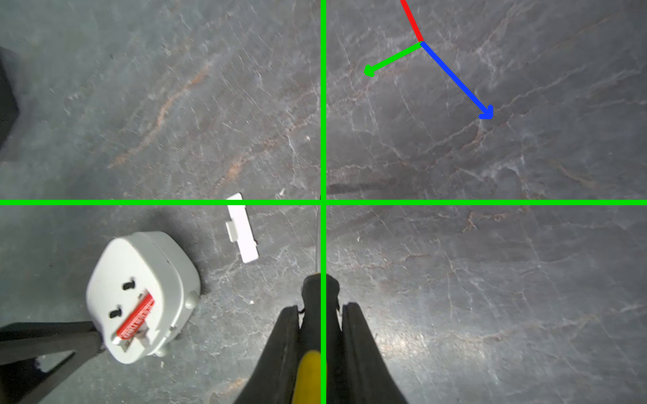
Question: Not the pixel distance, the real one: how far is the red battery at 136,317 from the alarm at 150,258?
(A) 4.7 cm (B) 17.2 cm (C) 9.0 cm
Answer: (A) 4.7 cm

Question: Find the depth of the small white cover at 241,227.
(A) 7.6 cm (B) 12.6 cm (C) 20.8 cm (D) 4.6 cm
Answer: (C) 20.8 cm

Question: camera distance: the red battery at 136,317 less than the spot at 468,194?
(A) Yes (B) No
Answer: (B) No

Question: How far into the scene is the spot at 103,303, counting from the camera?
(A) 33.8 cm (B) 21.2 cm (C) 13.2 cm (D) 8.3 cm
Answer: (B) 21.2 cm

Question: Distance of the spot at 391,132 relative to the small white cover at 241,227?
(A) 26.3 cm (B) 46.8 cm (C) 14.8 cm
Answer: (C) 14.8 cm

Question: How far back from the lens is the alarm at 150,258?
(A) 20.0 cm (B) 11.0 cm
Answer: (A) 20.0 cm

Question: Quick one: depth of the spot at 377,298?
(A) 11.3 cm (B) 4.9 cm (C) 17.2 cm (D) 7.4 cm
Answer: (C) 17.2 cm

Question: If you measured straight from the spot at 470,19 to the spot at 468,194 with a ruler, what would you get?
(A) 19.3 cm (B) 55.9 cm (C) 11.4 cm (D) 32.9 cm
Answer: (C) 11.4 cm

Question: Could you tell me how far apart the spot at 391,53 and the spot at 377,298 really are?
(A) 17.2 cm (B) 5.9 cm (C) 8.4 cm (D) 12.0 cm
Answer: (A) 17.2 cm

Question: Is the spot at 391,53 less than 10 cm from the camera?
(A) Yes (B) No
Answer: (B) No

